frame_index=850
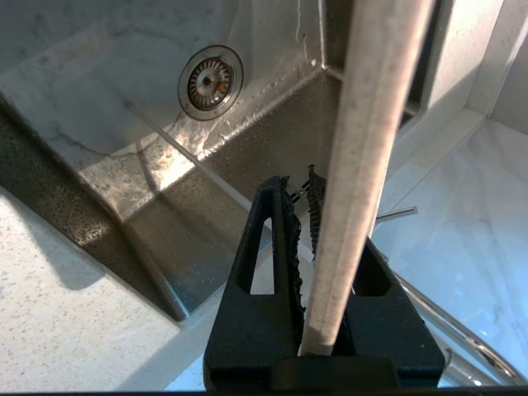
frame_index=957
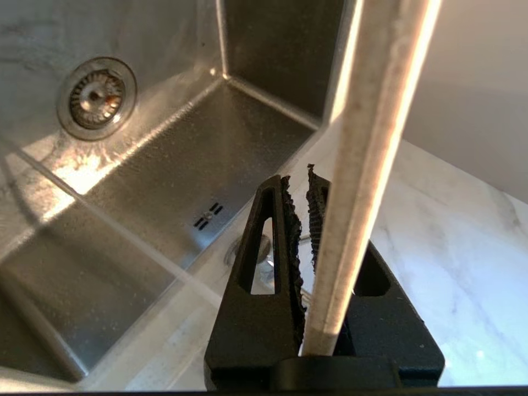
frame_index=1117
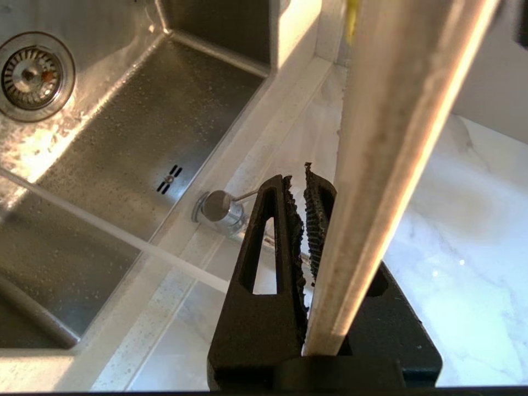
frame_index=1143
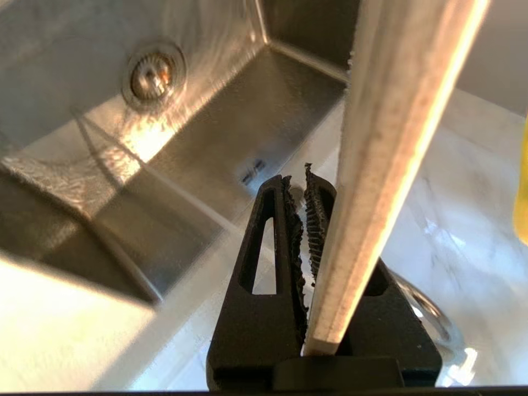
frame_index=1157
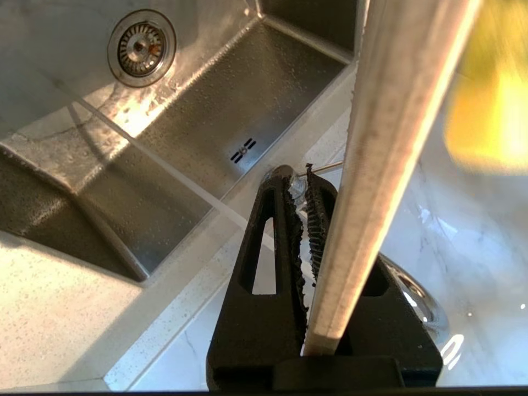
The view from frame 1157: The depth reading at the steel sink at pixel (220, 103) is 0.606 m.
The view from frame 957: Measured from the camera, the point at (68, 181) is 0.481 m away.
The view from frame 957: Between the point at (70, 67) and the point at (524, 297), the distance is 0.720 m.
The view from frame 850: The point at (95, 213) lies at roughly 0.502 m from the camera.
